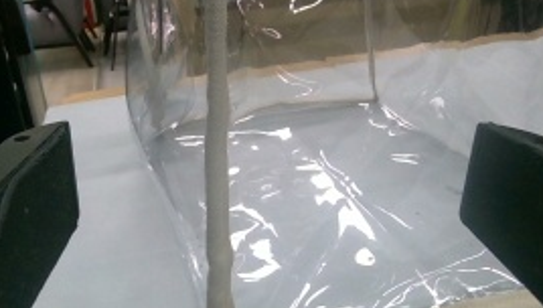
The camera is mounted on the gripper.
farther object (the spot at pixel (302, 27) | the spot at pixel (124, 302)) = The spot at pixel (302, 27).
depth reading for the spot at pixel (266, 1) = 42.2 cm.
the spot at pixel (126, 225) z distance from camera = 25.4 cm.
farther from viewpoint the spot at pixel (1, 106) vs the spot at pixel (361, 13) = The spot at pixel (1, 106).
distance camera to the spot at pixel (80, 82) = 242.4 cm.
